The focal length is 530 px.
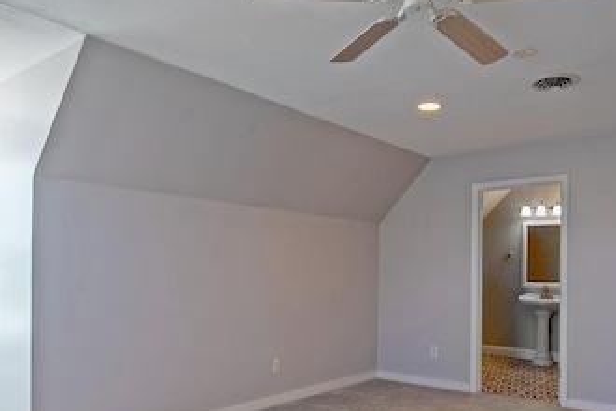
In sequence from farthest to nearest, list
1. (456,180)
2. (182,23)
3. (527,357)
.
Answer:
(527,357) > (456,180) > (182,23)

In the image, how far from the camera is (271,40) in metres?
3.03

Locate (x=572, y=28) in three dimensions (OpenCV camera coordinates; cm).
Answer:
(134, -88, 265)

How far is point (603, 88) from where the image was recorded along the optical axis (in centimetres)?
345

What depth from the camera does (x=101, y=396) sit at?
3.68 m

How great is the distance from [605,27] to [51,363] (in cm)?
374

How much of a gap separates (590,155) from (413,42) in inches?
104

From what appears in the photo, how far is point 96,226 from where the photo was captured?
150 inches

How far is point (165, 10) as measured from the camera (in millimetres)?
2791

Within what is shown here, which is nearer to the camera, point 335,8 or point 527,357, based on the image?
point 335,8

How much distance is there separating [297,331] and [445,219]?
6.41ft

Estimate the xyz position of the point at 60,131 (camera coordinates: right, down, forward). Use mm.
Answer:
(-1456, -415, 3485)

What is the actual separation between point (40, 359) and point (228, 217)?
1.76 meters

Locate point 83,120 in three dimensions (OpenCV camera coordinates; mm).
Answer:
(-1332, -487, 3504)

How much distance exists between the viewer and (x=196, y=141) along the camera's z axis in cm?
402

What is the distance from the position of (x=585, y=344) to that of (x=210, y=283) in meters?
3.33

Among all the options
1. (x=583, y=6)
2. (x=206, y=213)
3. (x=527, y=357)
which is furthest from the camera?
(x=527, y=357)

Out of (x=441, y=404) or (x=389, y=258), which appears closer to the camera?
(x=441, y=404)

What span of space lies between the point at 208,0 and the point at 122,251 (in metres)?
1.98

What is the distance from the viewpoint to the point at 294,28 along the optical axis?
2859 millimetres

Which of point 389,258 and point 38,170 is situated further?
point 389,258

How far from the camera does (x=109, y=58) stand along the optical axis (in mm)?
3323

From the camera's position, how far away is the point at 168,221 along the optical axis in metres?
4.21
